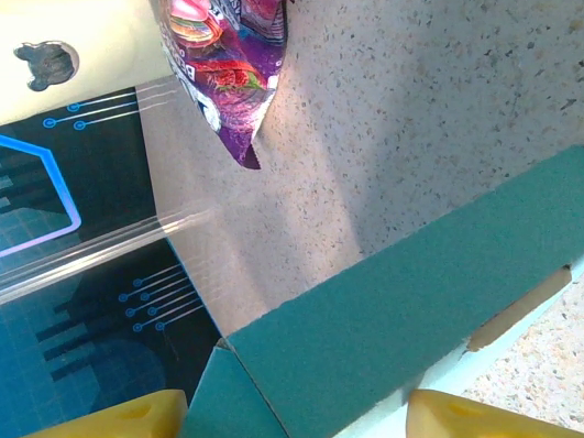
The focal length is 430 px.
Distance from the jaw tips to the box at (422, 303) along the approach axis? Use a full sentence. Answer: The fingertips would draw level with the box at (422, 303) after a forward move of 13 millimeters.
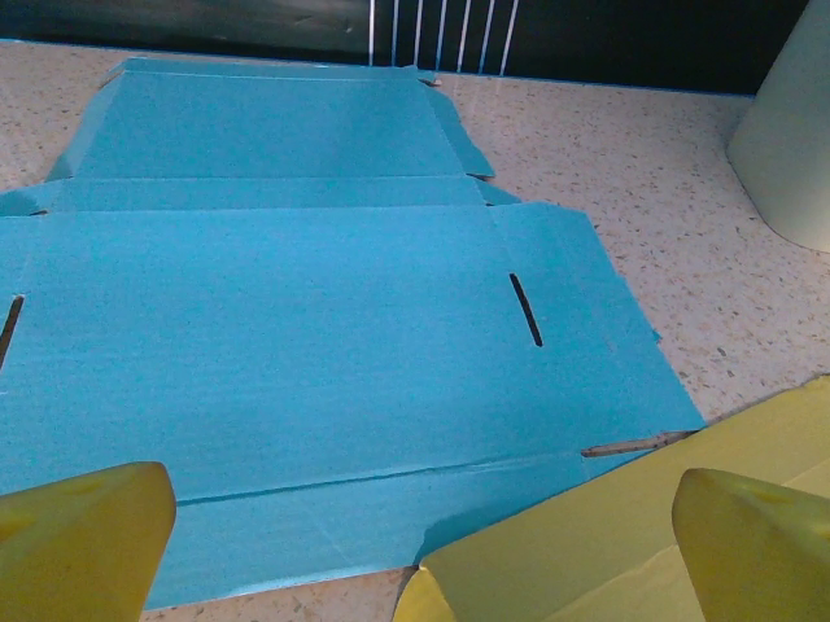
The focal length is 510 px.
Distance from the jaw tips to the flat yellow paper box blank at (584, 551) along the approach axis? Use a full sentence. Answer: The fingertips would draw level with the flat yellow paper box blank at (584, 551) after a forward move of 40 millimeters.
